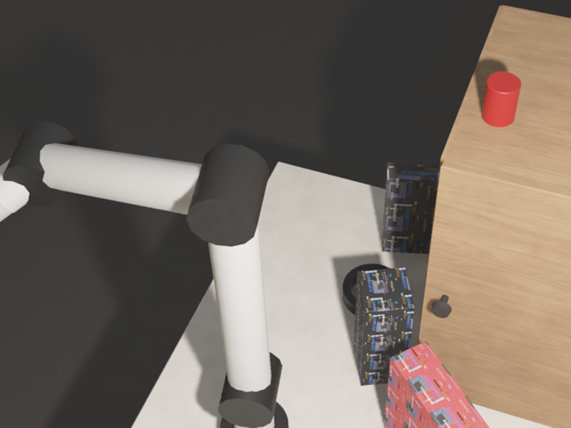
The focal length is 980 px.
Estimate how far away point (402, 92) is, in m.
3.122
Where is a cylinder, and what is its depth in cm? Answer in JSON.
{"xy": [501, 99], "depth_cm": 117.8}
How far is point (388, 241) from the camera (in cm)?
169.6
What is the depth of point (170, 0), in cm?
348.7
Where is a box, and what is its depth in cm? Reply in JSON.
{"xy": [409, 207], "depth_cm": 162.7}
